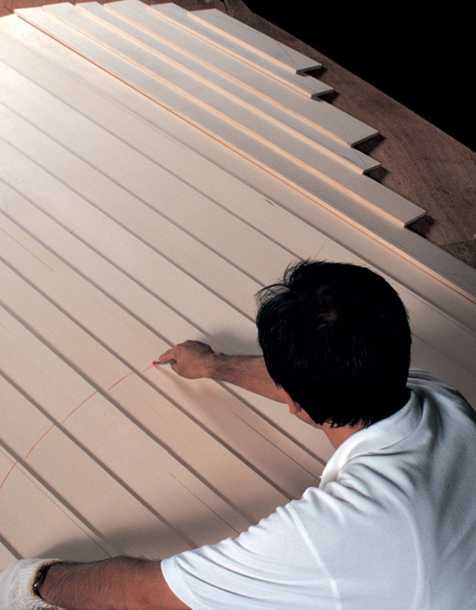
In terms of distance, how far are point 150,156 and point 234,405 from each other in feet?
3.38

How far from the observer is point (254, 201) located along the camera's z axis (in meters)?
2.14

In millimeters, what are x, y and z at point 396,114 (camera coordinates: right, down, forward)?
(657, -790, 2595)

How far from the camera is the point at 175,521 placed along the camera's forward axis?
1425 millimetres

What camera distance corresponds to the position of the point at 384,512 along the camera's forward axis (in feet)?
3.27

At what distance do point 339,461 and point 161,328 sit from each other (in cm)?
76

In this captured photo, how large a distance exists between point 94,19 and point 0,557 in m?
2.37

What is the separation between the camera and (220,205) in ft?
6.91

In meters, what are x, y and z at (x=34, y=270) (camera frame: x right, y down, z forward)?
(-0.61, -0.10, 1.85)

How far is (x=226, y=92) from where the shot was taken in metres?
2.54

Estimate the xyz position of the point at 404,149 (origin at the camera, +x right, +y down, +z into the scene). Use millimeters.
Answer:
(649, -605, 2446)

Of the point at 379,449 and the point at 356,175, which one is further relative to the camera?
the point at 356,175

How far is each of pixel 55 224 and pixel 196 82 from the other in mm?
986

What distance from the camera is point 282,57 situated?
9.10 ft

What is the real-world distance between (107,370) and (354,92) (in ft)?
5.71

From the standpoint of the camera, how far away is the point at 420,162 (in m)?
2.40

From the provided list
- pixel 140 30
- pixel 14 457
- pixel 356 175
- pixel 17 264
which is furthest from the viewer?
pixel 140 30

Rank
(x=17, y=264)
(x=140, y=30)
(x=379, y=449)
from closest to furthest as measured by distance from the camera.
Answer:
(x=379, y=449)
(x=17, y=264)
(x=140, y=30)

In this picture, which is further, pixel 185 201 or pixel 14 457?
pixel 185 201

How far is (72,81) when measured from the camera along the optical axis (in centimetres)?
248

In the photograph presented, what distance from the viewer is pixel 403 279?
1.99m

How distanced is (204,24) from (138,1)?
0.36 metres
